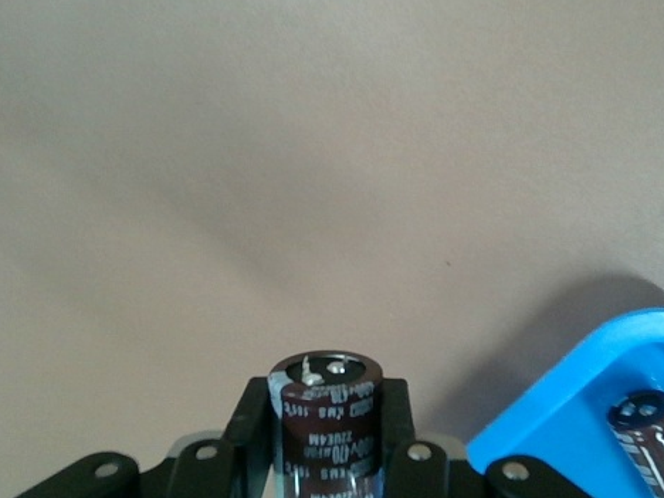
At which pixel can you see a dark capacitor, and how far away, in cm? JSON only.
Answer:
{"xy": [325, 434], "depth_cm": 13.6}

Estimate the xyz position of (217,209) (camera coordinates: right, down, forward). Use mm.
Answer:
(-59, -21, 290)

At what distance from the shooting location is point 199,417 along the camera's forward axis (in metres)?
0.32

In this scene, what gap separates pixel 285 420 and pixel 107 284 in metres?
0.21

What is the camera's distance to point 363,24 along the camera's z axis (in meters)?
0.25

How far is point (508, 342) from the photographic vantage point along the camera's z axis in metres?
0.27

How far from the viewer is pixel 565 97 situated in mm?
237

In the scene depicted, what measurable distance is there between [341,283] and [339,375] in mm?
139

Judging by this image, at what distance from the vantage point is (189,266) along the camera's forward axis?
0.988ft

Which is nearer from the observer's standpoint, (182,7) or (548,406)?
(548,406)

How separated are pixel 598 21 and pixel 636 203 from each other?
0.08 m

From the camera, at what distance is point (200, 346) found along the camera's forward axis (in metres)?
0.31

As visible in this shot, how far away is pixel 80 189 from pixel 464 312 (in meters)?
0.22

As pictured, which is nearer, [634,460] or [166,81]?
[634,460]

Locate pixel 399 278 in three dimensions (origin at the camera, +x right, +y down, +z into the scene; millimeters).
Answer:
(34, 15, 274)

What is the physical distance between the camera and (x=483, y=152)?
251mm

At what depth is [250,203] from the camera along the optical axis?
28.5 cm

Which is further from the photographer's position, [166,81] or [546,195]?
[166,81]
